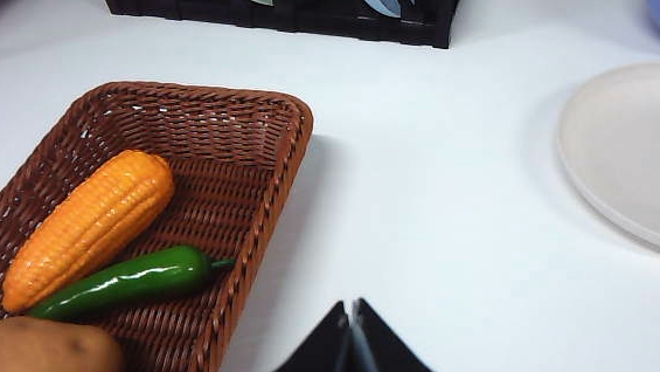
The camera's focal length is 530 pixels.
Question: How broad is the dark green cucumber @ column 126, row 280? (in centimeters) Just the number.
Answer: 2.9

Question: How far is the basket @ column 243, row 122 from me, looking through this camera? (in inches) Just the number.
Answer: 16.4

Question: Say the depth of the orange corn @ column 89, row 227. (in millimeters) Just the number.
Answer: 345

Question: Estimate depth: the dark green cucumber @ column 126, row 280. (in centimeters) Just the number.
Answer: 33.1

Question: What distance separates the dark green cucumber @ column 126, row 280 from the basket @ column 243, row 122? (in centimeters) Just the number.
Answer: 15.2

